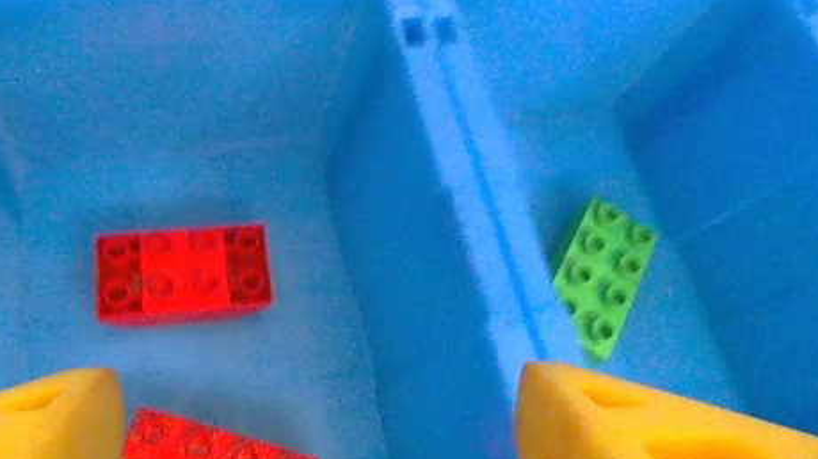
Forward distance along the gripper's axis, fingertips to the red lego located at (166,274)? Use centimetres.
Estimated 14.0 centimetres.
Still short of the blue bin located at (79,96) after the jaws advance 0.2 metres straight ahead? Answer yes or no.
No
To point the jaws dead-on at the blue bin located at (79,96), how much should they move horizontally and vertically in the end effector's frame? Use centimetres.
To center the blue bin located at (79,96) on the tool axis, the gripper moves 8.5 centimetres to the left and 2.1 centimetres down.
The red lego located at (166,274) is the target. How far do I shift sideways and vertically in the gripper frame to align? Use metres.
Move 0.055 metres to the left and 0.082 metres down.
